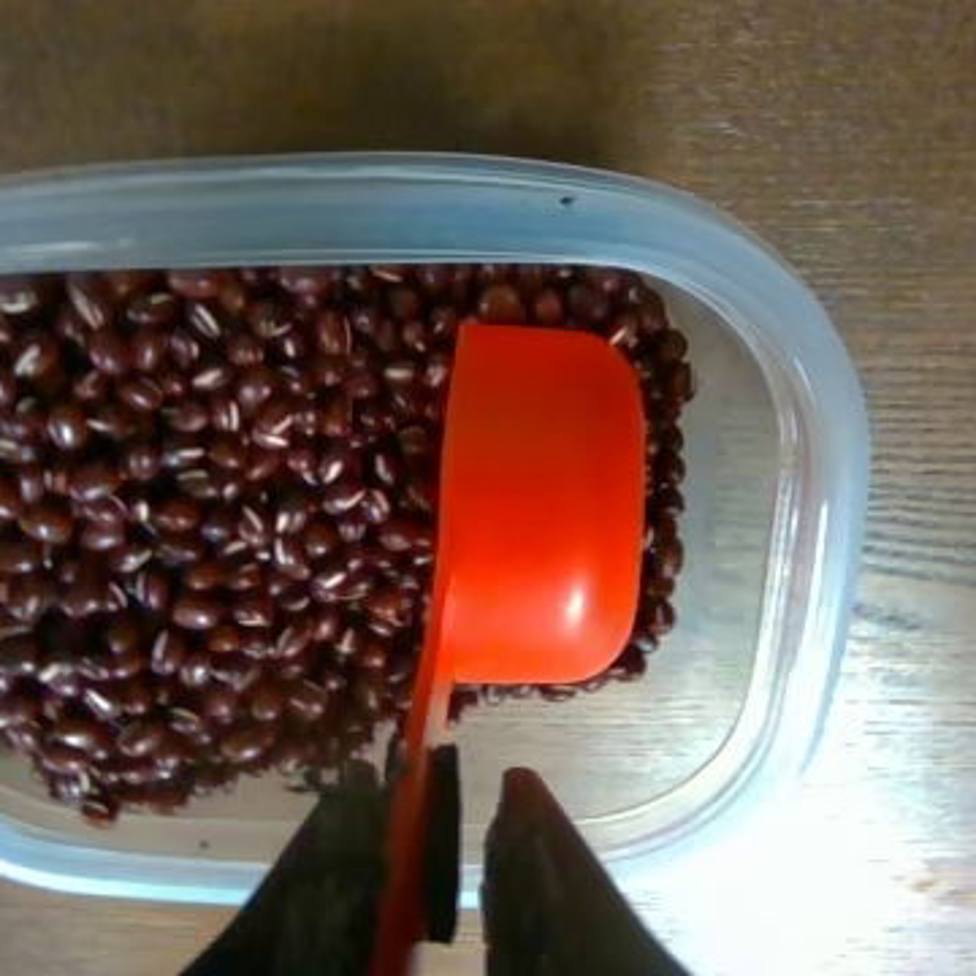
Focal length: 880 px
[request] If the gripper moved left, as seen from its wrist camera, would that carry it toward the beans seen at (155, 543)?
[reply] yes
[request] If a robot misplaced the scoop seen at (535, 502) onto the beans seen at (155, 543)'s location, which direction in the image fixes it, right or left?
[reply] right
[request] If the frame stays fixed, which way must the picture move to put the tub seen at (779, 323) in the centre, left or right?
[reply] left
